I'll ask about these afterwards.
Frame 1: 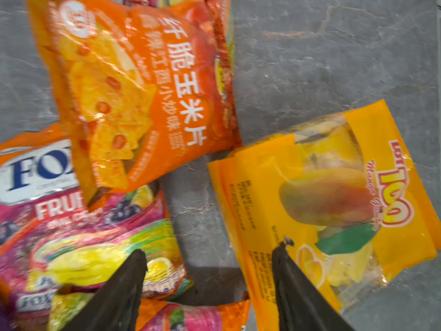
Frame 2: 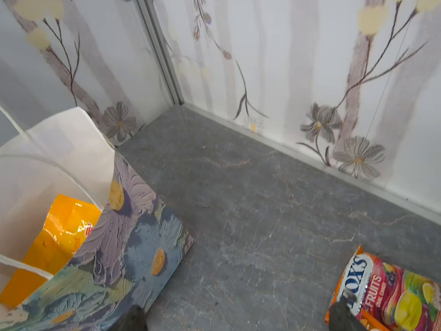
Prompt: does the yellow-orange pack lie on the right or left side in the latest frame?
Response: left

